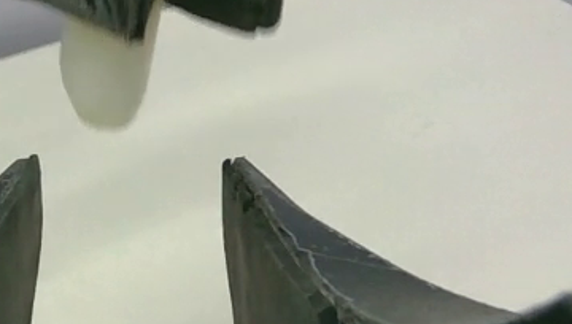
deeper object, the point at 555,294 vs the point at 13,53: point at 13,53
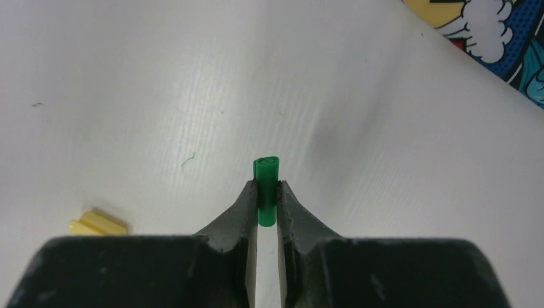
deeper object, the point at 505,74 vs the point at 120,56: point at 120,56
